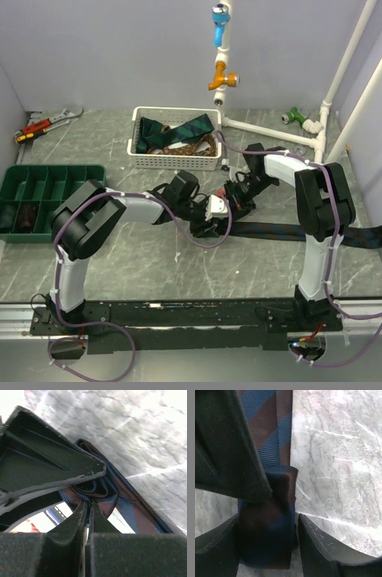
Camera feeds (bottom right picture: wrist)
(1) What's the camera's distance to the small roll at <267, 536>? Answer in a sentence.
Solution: The depth is 12.2 centimetres.
